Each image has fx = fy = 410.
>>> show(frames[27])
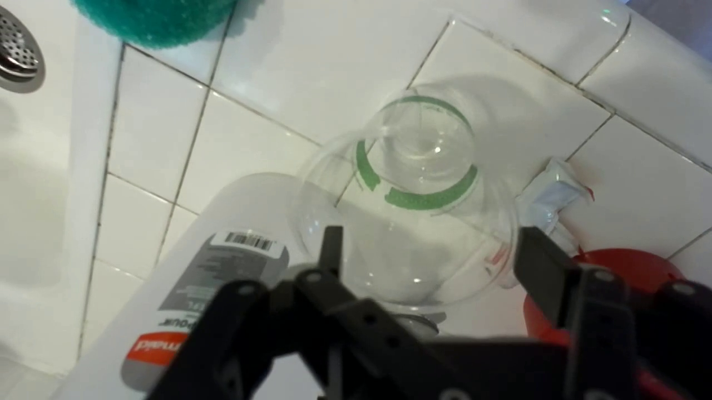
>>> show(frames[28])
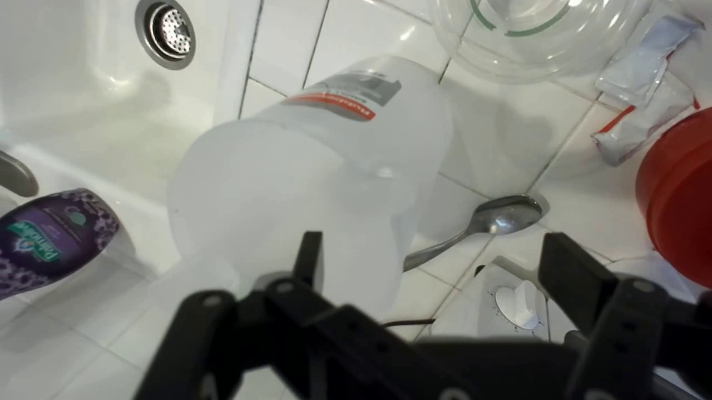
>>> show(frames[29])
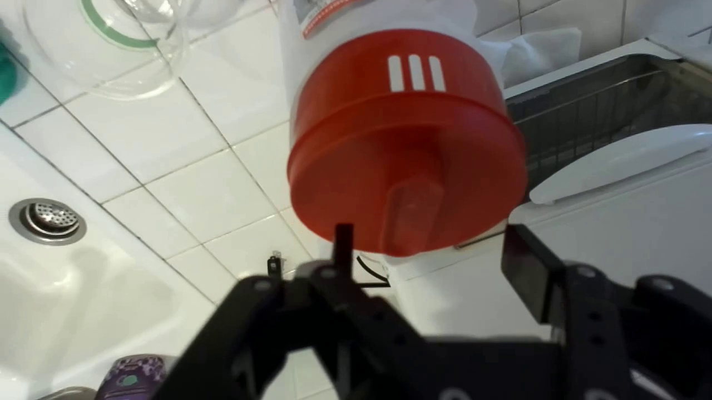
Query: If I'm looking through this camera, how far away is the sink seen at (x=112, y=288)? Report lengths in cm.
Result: 76.4 cm
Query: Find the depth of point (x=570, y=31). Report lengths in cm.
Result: 43.2 cm
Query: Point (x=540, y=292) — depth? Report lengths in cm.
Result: 13.5 cm
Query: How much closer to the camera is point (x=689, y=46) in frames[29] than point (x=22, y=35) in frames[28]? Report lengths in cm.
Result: 18.5 cm
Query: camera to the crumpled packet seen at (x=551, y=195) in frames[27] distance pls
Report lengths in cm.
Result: 26.5 cm
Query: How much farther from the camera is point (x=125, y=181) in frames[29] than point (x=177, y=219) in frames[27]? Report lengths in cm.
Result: 11.5 cm
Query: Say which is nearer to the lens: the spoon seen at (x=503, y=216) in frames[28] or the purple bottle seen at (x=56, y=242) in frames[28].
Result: the spoon
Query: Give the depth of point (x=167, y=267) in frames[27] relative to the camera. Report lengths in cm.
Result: 22.0 cm
